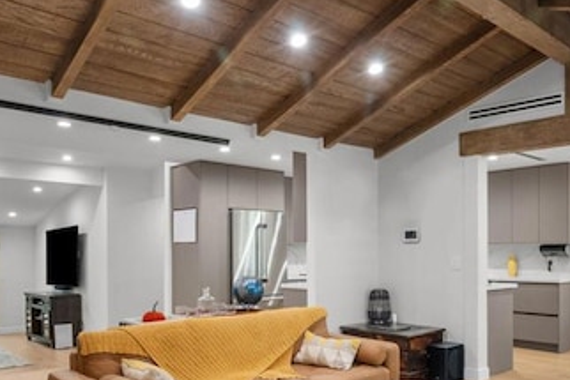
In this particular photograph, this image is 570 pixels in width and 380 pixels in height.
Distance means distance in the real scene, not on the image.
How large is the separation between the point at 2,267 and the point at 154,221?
3.65 metres

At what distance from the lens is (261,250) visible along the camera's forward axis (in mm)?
7221

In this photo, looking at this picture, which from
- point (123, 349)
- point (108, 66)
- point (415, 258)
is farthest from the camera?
point (415, 258)

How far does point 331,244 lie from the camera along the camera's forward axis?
5.89 meters

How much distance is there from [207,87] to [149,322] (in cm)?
184

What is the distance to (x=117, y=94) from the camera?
456 centimetres

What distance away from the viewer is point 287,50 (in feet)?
14.1

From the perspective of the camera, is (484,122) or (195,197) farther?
(195,197)

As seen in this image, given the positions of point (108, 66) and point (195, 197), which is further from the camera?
point (195, 197)

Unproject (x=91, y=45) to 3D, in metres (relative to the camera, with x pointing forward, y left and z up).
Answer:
(3.67, 1.21, 0.90)

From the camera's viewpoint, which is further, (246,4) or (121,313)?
(121,313)

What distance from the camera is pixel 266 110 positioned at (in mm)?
5243

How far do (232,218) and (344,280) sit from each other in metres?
1.87

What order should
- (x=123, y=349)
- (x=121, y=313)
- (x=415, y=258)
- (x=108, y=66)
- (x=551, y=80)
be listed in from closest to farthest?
1. (x=123, y=349)
2. (x=108, y=66)
3. (x=551, y=80)
4. (x=415, y=258)
5. (x=121, y=313)

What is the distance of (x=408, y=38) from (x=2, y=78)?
119 inches

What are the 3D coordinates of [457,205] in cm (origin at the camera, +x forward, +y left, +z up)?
(556, -181, -17)

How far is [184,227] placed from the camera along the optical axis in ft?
23.1

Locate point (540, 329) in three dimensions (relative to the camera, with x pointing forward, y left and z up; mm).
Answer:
(6710, -3349, -1827)

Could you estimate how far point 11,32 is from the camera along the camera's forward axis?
369 cm

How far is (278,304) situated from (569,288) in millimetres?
3841

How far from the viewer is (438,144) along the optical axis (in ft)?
19.1

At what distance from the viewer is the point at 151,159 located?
7104 millimetres

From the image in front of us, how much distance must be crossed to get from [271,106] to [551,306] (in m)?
4.45
